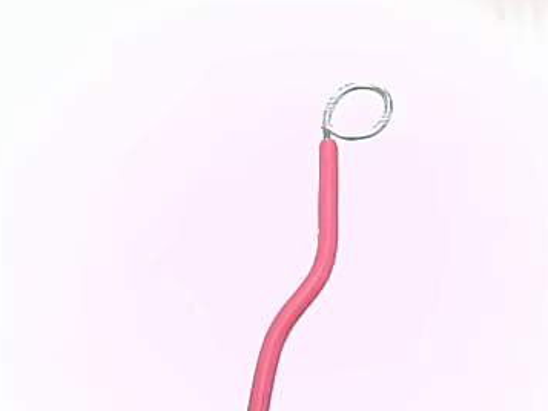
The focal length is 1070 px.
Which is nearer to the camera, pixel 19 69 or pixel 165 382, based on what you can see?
pixel 165 382

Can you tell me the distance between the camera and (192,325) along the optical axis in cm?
26.0

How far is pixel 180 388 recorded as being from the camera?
0.252 meters

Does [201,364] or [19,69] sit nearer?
[201,364]

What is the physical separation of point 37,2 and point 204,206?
0.096 m

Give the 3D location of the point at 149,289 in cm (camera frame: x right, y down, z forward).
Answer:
(-3.1, 2.1, 26.6)

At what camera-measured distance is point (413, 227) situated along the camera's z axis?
0.265m

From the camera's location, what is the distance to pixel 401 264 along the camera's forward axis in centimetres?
26.0

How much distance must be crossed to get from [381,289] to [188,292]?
48 millimetres

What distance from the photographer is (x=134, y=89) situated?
297 mm

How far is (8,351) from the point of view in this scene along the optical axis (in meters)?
0.263

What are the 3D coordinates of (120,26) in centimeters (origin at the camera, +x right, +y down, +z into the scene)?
(-4.6, -5.3, 30.9)

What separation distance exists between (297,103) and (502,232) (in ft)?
0.218

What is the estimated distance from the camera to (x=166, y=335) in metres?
0.259

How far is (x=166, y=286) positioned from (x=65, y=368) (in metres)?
0.034

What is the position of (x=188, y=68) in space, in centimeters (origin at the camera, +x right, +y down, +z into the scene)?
(-2.5, -3.9, 29.8)

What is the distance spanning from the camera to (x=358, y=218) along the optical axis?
26.8 cm

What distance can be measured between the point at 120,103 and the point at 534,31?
0.119 m

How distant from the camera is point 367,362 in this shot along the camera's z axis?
24.9cm

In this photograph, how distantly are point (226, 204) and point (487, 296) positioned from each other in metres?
0.071
